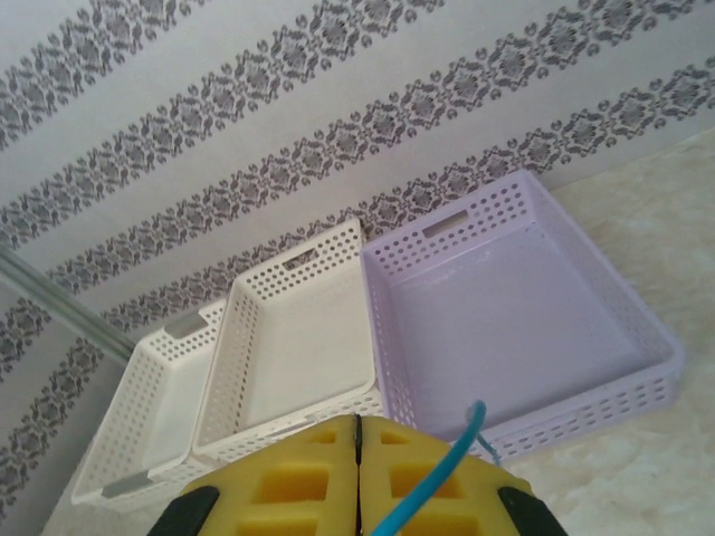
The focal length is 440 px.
Which horizontal direction does the purple basket at (499, 307) take toward the white basket at (170, 393) in this image, right or left?
=> Left
Does the purple basket at (499, 307) measure under 13 cm across? Answer yes or no.
=> No
To reach the purple basket at (499, 307) in this image, which way should the white basket at (170, 393) go vertically?
=> Up
